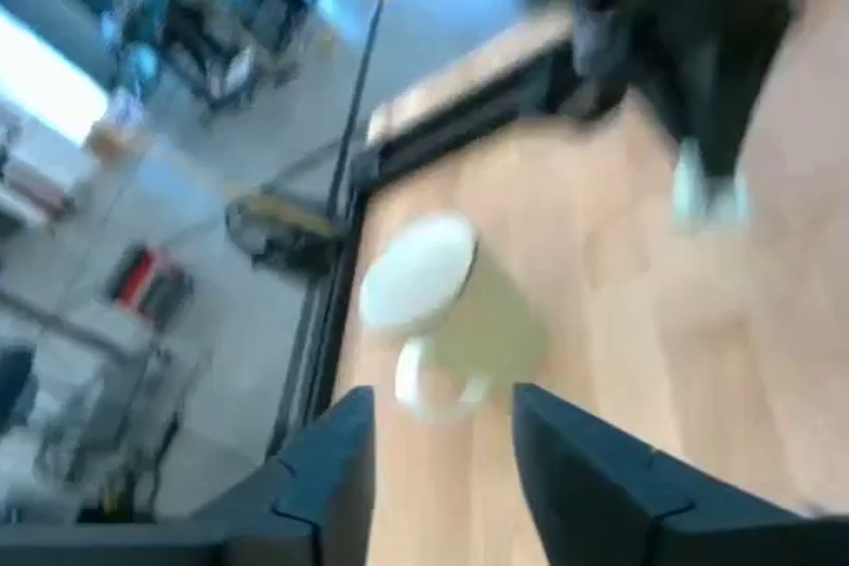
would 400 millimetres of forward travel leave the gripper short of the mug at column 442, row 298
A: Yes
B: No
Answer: B
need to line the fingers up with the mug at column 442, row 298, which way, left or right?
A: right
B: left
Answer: A
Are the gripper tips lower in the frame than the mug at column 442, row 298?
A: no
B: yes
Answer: B
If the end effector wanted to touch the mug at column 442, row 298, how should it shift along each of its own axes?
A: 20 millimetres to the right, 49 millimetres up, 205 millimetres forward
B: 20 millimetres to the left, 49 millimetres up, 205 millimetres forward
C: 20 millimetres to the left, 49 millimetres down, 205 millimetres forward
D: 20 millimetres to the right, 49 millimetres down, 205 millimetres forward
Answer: D
